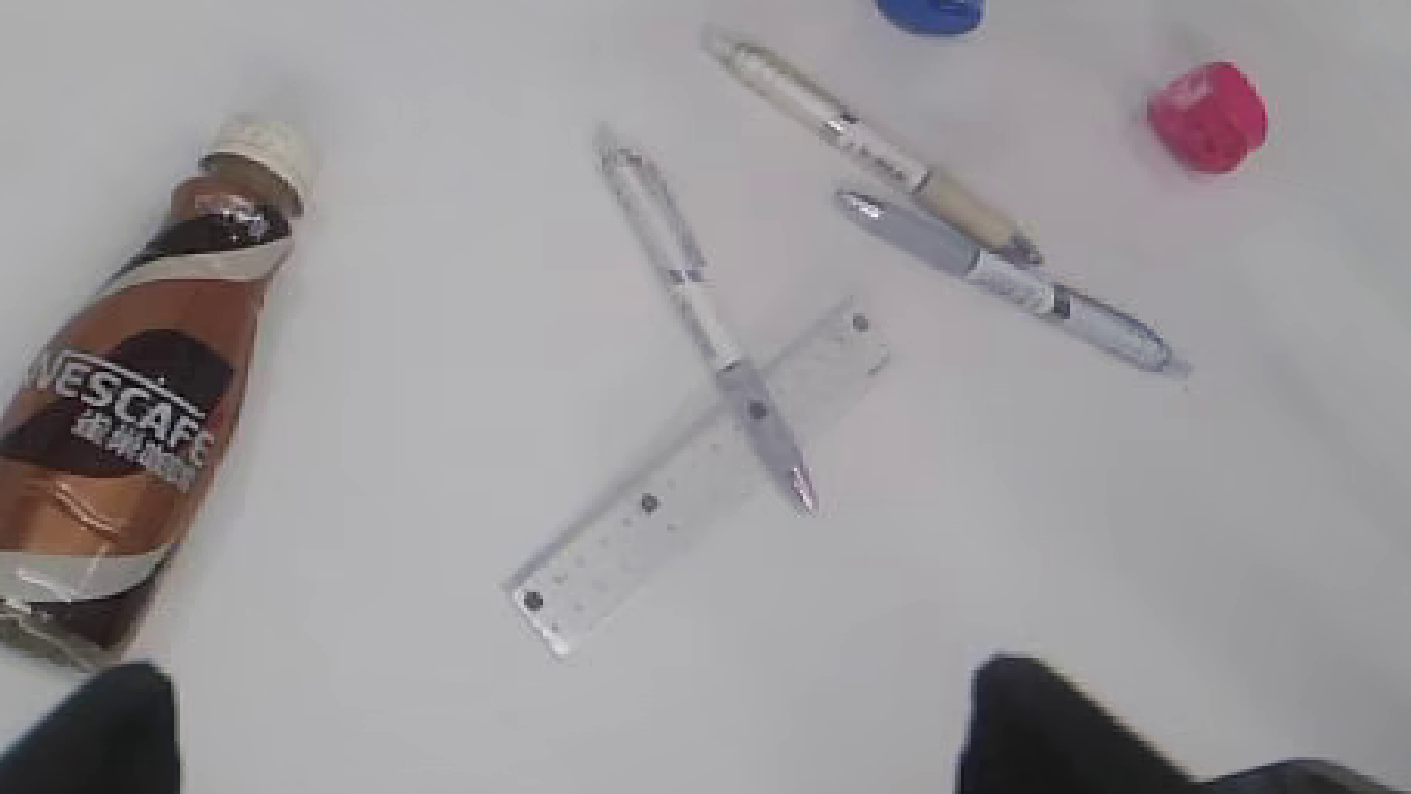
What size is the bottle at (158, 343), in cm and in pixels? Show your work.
Physical size ≈ 16.3 cm
Endpoints: (6, 636), (273, 125)
Apparent size = √((273 - 6)² + (636 - 125)²) = 577 px
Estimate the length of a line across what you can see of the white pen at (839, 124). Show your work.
Physical size ≈ 15.0 cm
Endpoints: (704, 34), (1041, 260)
Apparent size = √((1041 - 704)² + (260 - 34)²) = 406 px
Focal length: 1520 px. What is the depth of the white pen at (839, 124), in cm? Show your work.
Distance = focal length · physical size / apparent size = 1520 · 15.0 / 406 = 56.2 cm
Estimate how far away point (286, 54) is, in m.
0.505
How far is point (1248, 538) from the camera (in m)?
0.561
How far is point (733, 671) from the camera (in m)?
0.489
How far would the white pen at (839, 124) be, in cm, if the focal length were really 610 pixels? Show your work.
Distance = focal length · physical size / apparent size = 610 · 15.0 / 406 = 22.5 cm
